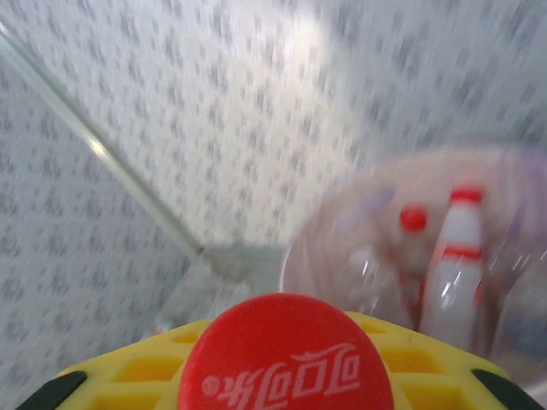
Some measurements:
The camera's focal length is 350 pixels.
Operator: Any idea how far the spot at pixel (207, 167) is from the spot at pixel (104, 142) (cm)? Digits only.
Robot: 29.1
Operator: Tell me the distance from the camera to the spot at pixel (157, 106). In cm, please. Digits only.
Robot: 68.1
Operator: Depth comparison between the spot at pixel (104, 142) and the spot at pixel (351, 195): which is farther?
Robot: spot at pixel (104, 142)
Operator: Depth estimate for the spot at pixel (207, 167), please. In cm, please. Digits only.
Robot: 75.7
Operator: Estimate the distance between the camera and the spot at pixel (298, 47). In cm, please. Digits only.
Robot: 47.4
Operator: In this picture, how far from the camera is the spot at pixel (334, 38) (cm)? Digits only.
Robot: 44.4
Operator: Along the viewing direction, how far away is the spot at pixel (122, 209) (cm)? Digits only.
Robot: 88.9
